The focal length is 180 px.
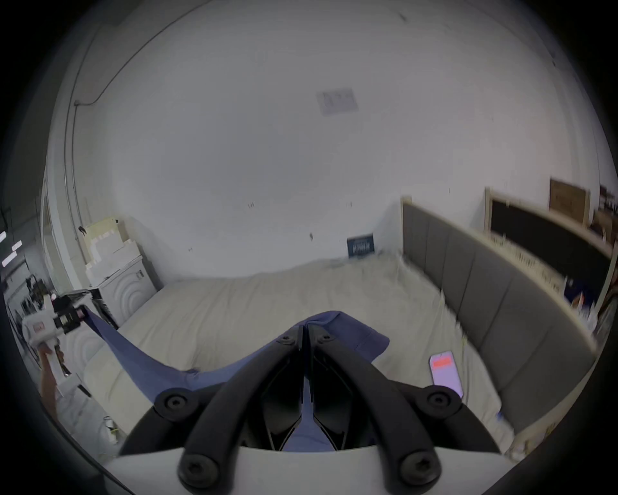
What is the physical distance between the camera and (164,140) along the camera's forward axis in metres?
0.953

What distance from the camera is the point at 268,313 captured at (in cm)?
81.4

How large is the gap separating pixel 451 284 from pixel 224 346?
920 millimetres

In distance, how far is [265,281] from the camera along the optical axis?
3.677ft

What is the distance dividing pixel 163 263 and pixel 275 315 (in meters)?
1.357

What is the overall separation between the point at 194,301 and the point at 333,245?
3.277 ft

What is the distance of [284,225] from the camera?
116.5 cm

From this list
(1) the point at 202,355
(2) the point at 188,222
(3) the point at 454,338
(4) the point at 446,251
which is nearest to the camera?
(3) the point at 454,338

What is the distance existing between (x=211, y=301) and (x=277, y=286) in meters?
0.432

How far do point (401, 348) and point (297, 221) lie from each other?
909 millimetres

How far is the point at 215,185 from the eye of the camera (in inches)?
42.97

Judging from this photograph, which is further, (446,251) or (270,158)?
(270,158)

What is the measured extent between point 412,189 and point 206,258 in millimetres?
1569

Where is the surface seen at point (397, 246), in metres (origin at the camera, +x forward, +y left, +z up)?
(1.152, -0.601, 0.011)

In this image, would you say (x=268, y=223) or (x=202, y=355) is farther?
(x=268, y=223)

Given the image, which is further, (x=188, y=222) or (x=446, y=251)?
(x=188, y=222)

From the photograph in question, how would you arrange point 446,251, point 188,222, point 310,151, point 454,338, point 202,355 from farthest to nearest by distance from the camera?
1. point 188,222
2. point 310,151
3. point 202,355
4. point 446,251
5. point 454,338

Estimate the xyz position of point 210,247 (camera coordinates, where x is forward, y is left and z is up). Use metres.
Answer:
(1.262, 0.753, 0.008)

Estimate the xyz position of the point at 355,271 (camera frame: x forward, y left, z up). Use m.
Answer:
(0.994, -0.258, -0.130)

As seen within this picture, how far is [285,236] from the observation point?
1.191 m

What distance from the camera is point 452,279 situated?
0.521m

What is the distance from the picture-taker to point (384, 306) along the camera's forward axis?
676 mm

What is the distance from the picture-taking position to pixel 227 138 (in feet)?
3.173
